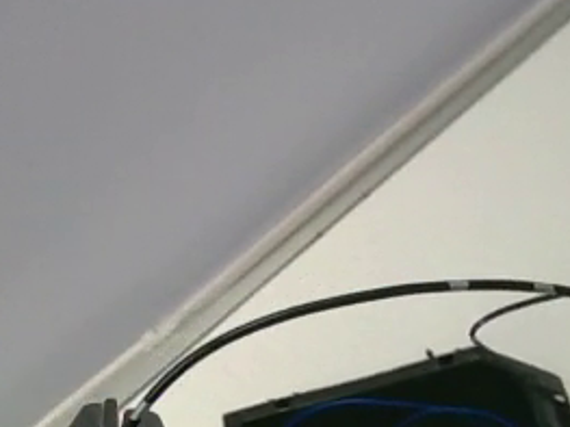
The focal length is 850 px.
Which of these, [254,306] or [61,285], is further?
[254,306]

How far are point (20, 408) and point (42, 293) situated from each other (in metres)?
0.095

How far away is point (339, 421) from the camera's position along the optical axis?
1.525ft

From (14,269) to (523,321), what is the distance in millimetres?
322

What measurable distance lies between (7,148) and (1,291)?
0.099 metres

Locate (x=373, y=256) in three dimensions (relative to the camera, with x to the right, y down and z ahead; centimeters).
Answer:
(6.1, 3.2, 61.5)

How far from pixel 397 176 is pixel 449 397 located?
236 mm

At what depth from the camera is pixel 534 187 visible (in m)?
0.620

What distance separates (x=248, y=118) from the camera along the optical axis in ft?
1.993

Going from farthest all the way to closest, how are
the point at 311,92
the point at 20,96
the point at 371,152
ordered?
the point at 371,152 → the point at 311,92 → the point at 20,96

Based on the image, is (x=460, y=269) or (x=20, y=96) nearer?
(x=20, y=96)

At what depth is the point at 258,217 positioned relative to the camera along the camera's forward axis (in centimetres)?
65.8

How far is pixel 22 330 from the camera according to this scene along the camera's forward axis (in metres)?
0.555

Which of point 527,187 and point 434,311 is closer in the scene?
point 434,311

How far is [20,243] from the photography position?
525 mm

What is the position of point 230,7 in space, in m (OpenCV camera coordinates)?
(-0.036, -0.128, 0.557)

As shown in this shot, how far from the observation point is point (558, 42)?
0.716 metres

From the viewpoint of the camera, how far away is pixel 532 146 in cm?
64.8

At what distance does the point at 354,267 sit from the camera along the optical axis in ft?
2.008

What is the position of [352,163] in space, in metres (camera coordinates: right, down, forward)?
(0.050, -0.037, 0.686)

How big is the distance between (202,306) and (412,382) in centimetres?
22.7

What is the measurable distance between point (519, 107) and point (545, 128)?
1.24 inches

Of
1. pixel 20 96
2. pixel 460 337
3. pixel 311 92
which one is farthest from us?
pixel 311 92
